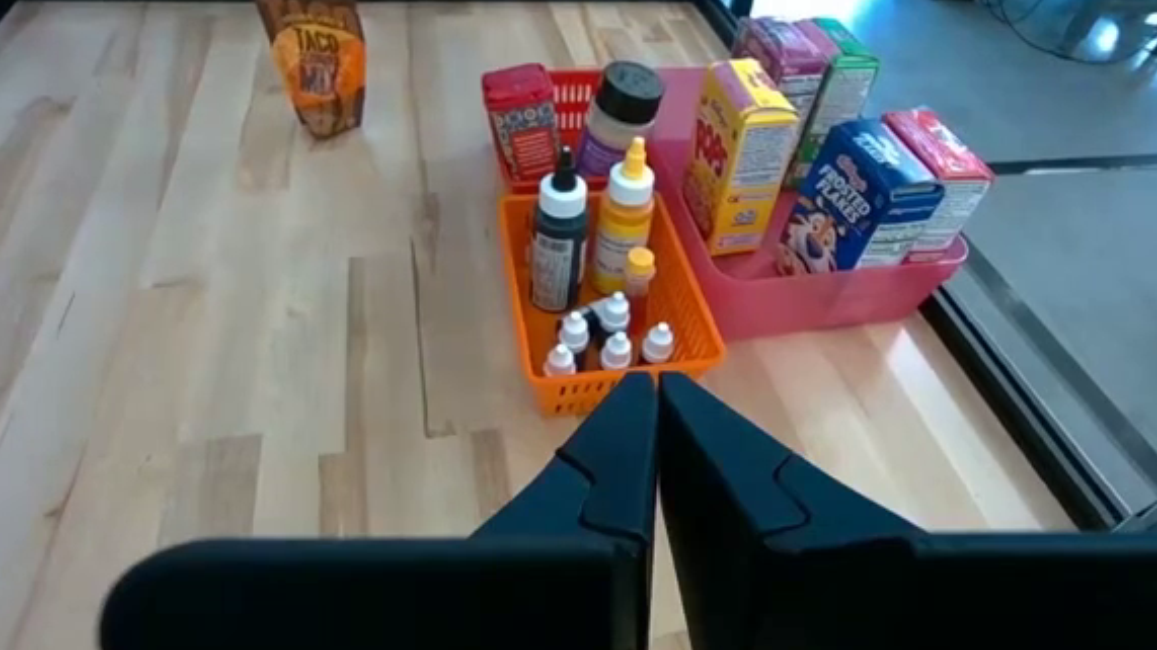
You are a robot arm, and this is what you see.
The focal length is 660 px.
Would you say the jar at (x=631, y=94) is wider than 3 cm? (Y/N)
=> Y
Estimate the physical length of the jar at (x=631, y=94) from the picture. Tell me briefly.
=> I'd say 7.8 cm.
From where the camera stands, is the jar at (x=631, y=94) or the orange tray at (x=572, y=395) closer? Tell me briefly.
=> The orange tray sits closer.
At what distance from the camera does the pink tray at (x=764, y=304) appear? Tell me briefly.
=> Somewhere near 42.2 cm.
